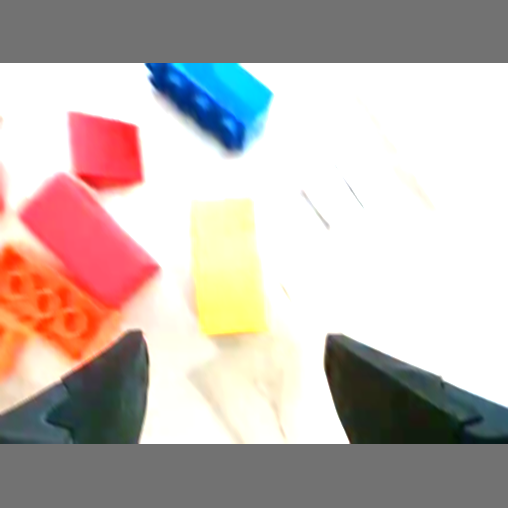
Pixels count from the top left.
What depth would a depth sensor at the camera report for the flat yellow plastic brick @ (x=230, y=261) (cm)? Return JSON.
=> {"estimate_cm": 17.3}
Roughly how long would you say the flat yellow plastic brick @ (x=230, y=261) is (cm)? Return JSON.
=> {"estimate_cm": 6.1}
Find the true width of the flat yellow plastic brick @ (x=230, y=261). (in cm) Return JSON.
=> {"estimate_cm": 3.1}
